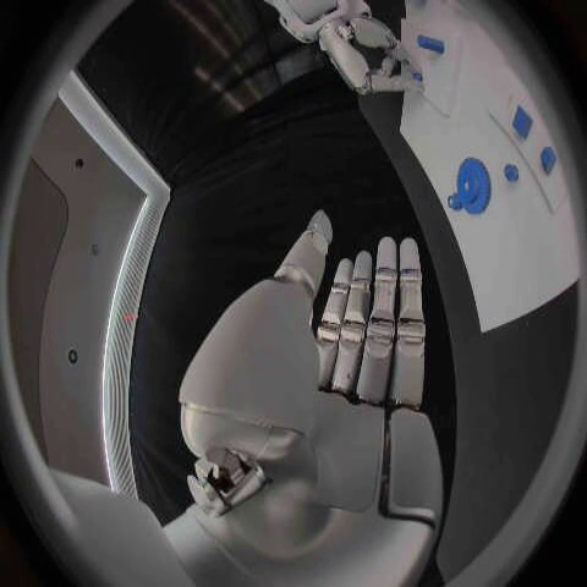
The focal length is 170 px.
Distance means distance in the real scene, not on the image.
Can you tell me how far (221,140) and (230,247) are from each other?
87.8cm

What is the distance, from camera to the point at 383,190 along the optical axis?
63.3cm

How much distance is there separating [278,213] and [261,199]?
156mm

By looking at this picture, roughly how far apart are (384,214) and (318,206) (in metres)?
0.30

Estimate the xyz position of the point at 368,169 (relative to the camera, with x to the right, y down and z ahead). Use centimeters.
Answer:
(35.9, -49.0, 68.0)

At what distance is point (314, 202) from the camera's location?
0.73 metres

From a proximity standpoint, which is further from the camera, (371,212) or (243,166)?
(243,166)

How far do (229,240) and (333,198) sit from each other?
1.888 ft

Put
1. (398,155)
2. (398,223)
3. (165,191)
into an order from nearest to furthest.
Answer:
1. (398,155)
2. (398,223)
3. (165,191)

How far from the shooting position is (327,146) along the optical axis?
79.6 cm

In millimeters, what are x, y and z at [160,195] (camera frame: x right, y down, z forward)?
(-1392, -823, 1273)

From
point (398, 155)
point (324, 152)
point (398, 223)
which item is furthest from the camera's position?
point (324, 152)

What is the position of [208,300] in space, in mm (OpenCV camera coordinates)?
(-467, 26, 824)

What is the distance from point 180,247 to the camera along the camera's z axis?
1054 millimetres

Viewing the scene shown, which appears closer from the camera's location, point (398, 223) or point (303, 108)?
point (398, 223)

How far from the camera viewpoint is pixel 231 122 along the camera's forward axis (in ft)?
3.14

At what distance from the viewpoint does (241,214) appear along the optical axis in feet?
2.88

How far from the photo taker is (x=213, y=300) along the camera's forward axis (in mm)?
809

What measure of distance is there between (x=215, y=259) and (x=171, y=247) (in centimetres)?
61.9

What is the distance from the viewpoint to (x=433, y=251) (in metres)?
0.26

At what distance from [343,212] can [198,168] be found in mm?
1440

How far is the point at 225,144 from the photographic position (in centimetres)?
110.4
